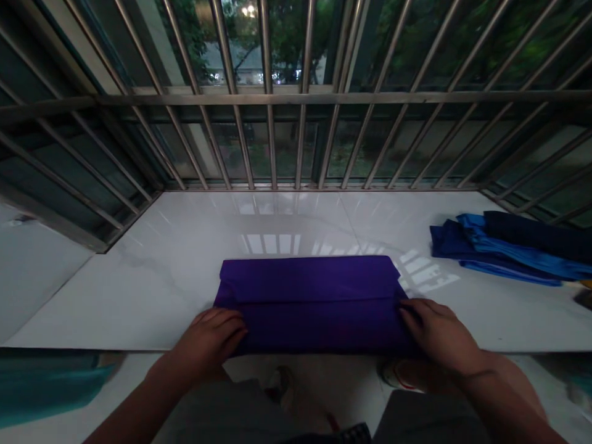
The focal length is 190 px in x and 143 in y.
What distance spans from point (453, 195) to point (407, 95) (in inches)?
24.51

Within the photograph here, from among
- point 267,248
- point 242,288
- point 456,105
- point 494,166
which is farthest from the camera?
point 267,248

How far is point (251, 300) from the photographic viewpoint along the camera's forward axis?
1.493 feet

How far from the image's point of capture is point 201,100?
503 millimetres

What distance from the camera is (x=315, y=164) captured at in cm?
82.5

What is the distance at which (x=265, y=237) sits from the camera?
127.8 centimetres

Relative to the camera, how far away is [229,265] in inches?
20.36

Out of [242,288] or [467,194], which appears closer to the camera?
[242,288]

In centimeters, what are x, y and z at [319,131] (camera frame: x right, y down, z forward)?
(8.3, -44.5, 69.8)

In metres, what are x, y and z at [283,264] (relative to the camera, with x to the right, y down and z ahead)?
(-0.036, 0.150, 0.517)

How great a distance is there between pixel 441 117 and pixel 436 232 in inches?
19.12

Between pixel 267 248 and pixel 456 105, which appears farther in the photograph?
pixel 267 248

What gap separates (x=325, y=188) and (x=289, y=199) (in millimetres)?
179

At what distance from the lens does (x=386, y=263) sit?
21.44 inches

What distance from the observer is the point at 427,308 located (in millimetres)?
411

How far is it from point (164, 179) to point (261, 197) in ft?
1.479

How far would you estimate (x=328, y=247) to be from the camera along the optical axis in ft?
4.558

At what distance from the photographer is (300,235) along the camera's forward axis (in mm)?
1290

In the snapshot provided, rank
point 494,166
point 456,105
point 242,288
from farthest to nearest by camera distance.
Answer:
point 494,166 > point 456,105 > point 242,288

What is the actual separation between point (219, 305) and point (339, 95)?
791 mm

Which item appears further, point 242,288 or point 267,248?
point 267,248

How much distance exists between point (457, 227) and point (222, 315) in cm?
75.0

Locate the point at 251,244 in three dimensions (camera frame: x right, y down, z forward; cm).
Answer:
(-32.9, 21.2, 138.5)
